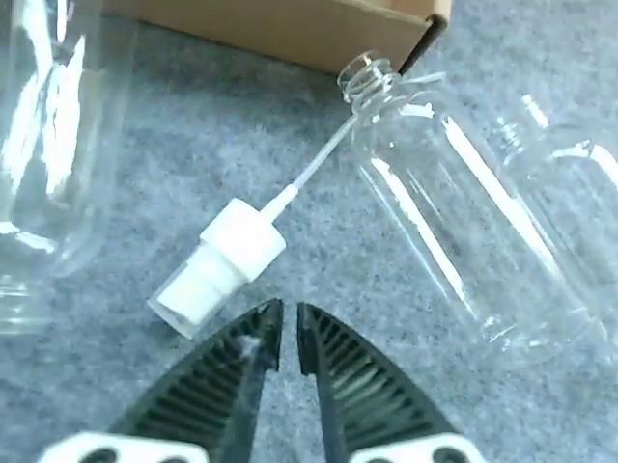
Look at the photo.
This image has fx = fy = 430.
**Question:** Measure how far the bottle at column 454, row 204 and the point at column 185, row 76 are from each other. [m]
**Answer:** 0.108

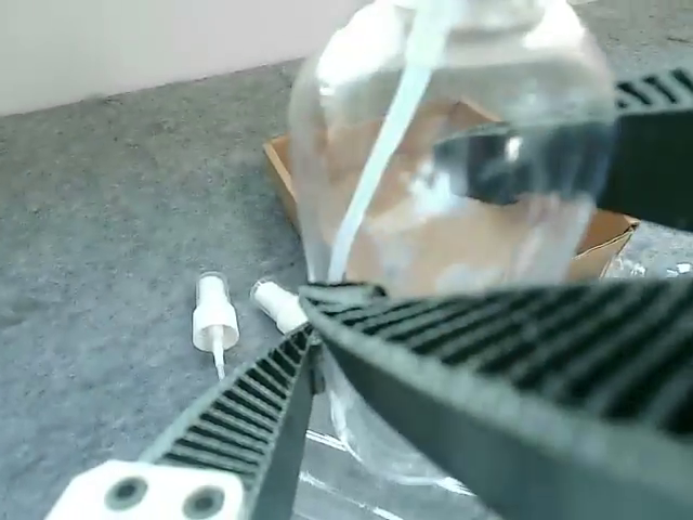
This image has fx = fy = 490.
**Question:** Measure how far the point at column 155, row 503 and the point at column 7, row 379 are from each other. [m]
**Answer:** 0.263

